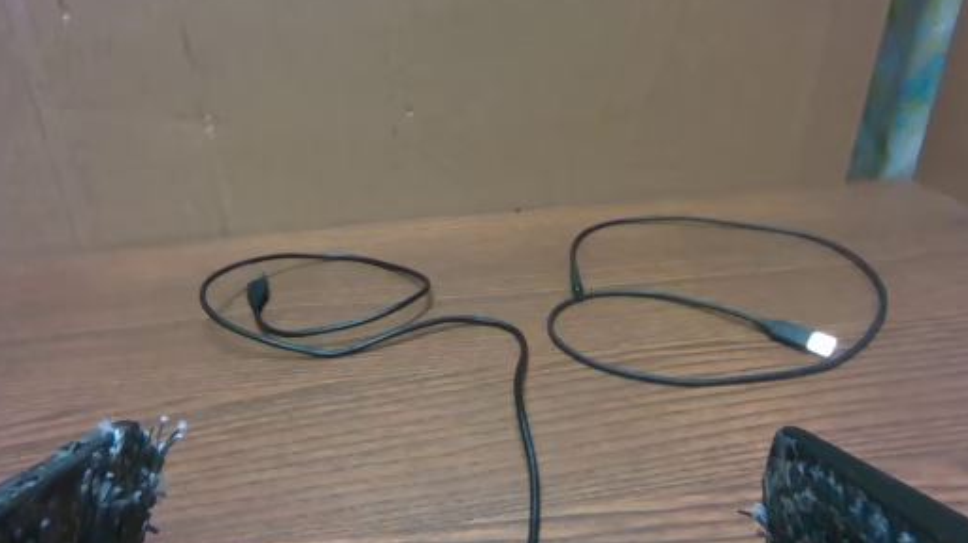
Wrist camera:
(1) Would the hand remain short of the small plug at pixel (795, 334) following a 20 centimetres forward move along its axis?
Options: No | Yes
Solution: Yes
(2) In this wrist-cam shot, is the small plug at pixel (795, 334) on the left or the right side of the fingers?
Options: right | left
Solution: right
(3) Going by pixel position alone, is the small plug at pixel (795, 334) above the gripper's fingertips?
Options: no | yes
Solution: yes
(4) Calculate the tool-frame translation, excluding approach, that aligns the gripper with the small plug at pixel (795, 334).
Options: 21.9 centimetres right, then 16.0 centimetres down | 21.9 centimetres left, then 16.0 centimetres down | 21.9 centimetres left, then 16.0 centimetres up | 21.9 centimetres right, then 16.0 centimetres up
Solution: 21.9 centimetres right, then 16.0 centimetres down
